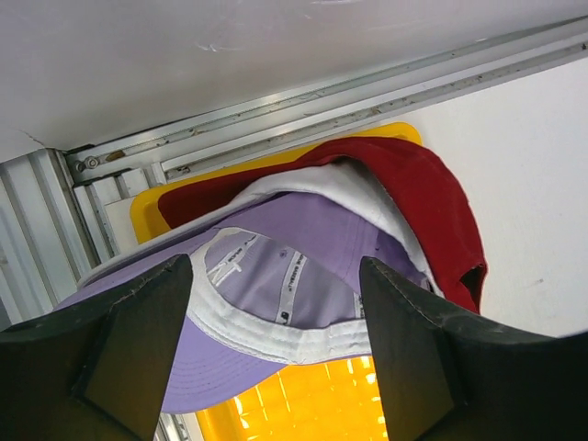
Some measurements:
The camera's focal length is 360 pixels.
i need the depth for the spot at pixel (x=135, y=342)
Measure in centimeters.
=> 9.7 cm from the camera.
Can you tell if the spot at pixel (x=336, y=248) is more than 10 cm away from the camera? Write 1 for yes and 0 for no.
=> 1
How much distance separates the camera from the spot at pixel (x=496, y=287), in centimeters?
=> About 38.6 cm from the camera.
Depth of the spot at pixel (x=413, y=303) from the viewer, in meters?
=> Roughly 0.092 m.
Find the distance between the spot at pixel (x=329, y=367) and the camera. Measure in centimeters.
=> Around 37.4 cm.
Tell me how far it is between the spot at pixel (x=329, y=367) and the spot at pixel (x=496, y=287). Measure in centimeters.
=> They're about 20.0 cm apart.
